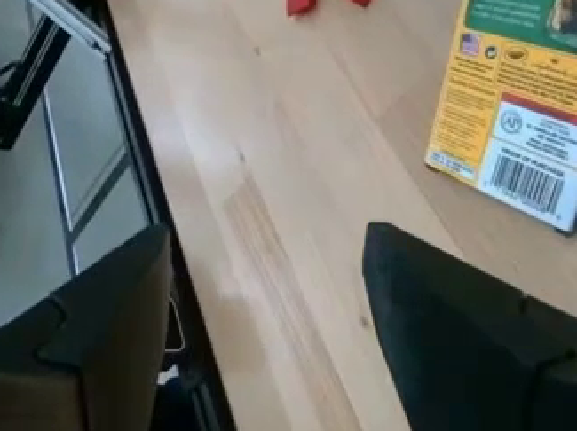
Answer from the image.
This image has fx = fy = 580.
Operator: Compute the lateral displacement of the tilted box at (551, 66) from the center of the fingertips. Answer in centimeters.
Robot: Right 11 cm.
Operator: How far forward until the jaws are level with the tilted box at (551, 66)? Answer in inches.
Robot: 5 in.
